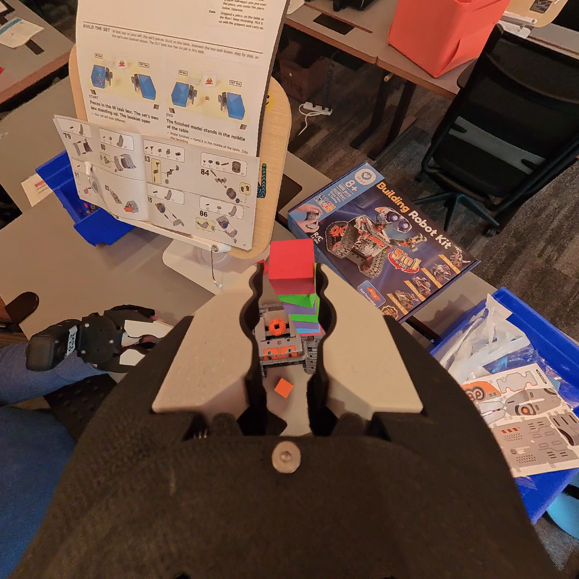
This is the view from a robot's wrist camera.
Let me know the depth of the spot at pixel <170, 266>. [mm]

~568 millimeters

Along the viewing direction, how far away is the spot at pixel <399, 184> (mm)?

~1854 millimeters

please estimate depth for the spot at pixel <538, 487>
[mm]

~322 millimeters

Would you say the spot at pixel <98, 34> lies more than 200 millimeters from where the camera is? Yes or no?

yes

Camera distance of the spot at pixel <51, 372> (mm)?

~420 millimeters

Looking at this photo, is the spot at pixel <576, 413> or the spot at pixel <59, 45> farther from where the picture was taken?

the spot at pixel <59, 45>

Calculate the distance from the spot at pixel <51, 372> to the spot at pixel <576, 413>. [mm]

~851 millimeters

dist the spot at pixel <538, 487> to the spot at pixel <59, 45> (mm)?

~2500 millimeters

